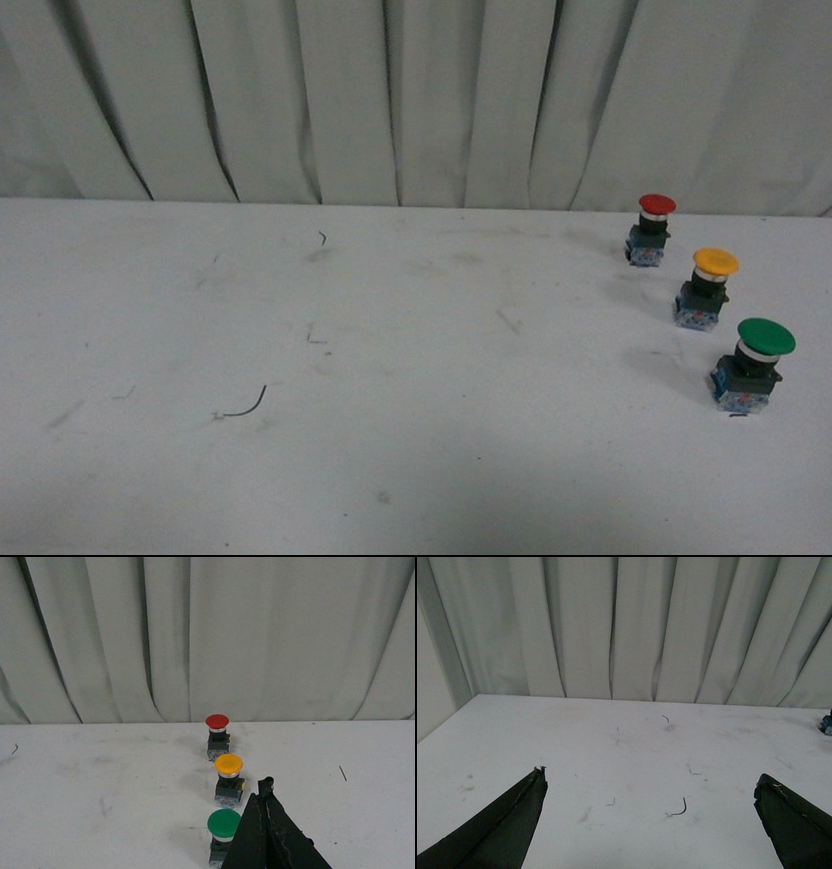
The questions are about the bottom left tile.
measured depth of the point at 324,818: 16.9 inches.
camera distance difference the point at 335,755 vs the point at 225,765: 5.1 inches.
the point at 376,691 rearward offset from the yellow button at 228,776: 6.8 inches.
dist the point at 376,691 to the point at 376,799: 8.9 inches.
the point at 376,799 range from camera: 17.8 inches.
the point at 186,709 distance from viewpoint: 25.1 inches.
